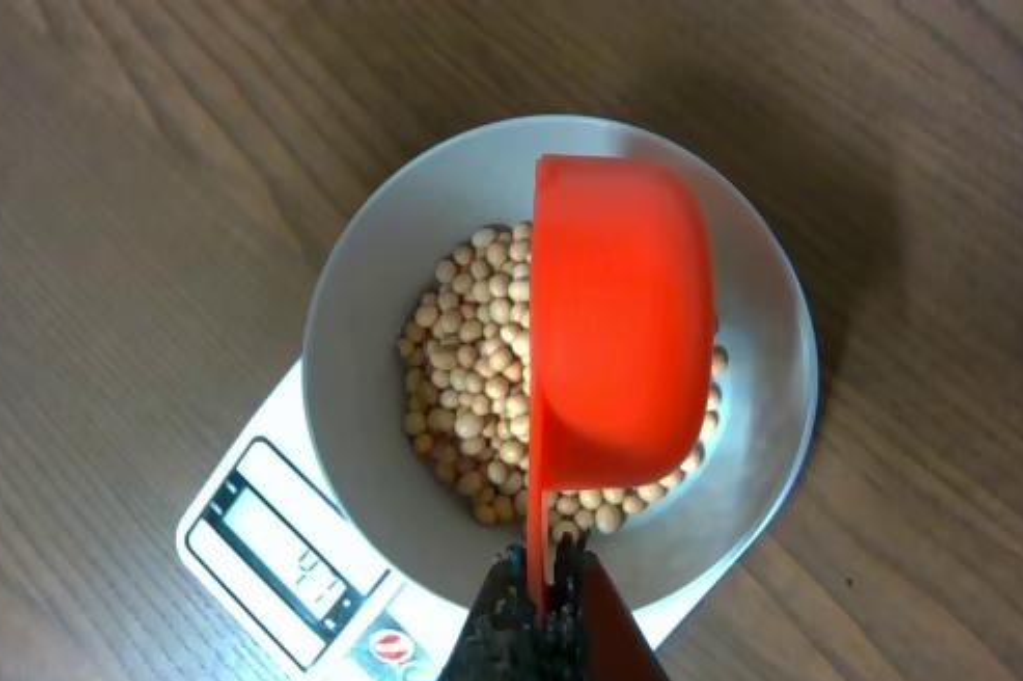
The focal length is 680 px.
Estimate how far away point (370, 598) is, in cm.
22.9
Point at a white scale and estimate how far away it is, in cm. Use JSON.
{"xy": [355, 630], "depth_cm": 23.1}
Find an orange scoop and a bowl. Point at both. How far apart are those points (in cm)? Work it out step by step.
Orange scoop: pixel (619, 273), depth ≈ 9.8 cm
Bowl: pixel (461, 187), depth ≈ 17.7 cm
Offset across the image ≈ 4.5 cm
Depth offset = 17.7 - 9.8 = 7.9 cm
Straight-line distance = sqrt(offset across the image^2 + depth offset^2) = sqrt(4.5^2 + 7.9^2) = 9.1 cm
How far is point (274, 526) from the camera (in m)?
0.237
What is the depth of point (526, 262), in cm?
19.2
